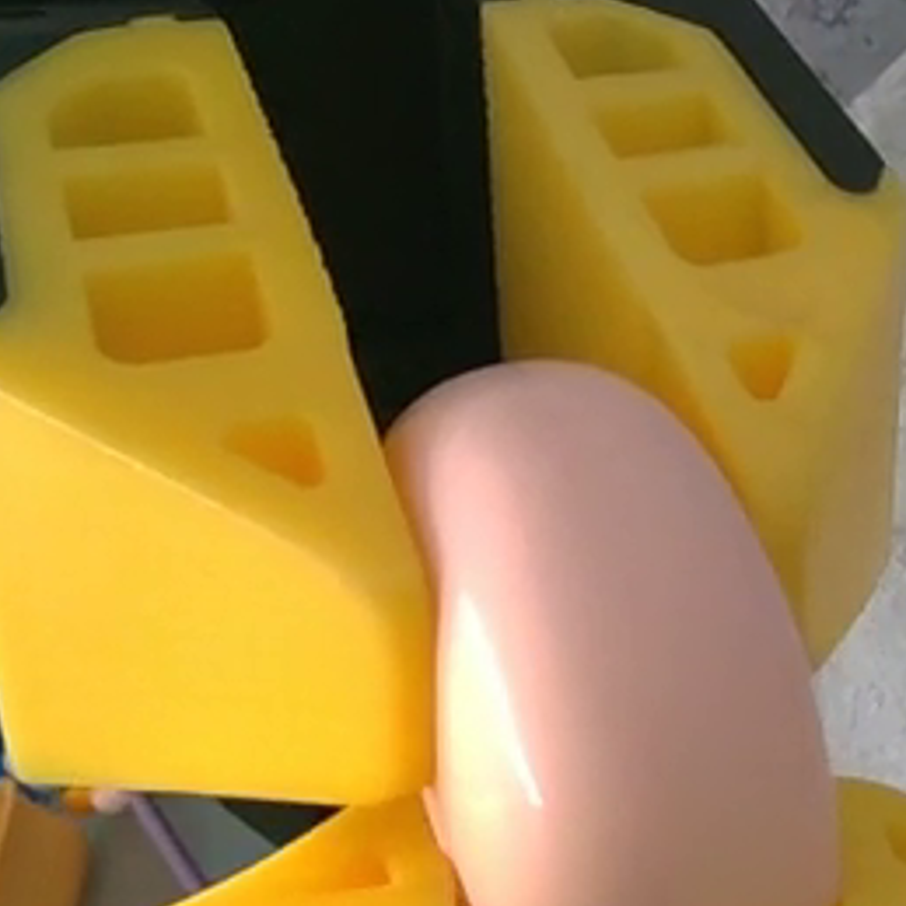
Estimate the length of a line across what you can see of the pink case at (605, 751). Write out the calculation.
True size: about 2.1 cm
Opposite edges: (431, 784), (816, 712)
Apparent size = sqrt((816 - 431)^2 + (784 - 712)^2) = 392 px
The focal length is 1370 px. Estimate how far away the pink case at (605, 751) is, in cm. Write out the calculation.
Depth = focal length * true size / apparent size = 1370 * 2.1 / 392 = 7.3 cm
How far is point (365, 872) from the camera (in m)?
0.080
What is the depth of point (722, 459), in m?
0.084
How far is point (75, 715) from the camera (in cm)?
8.6
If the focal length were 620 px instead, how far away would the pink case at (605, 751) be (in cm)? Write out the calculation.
Depth = focal length * true size / apparent size = 620 * 2.1 / 392 = 3.3 cm
